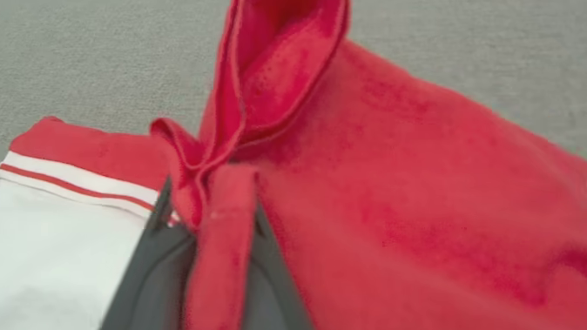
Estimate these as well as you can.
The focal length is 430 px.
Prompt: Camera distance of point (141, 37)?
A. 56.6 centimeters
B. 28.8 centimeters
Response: B

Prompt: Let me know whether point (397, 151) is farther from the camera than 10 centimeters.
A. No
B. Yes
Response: B

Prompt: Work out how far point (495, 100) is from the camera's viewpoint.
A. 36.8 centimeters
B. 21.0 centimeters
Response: B

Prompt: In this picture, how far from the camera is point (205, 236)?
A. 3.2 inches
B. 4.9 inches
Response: A

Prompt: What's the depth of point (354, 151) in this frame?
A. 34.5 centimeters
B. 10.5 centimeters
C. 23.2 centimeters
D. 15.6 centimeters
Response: D

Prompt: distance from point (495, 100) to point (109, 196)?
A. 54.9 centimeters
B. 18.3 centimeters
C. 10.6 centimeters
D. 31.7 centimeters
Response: B

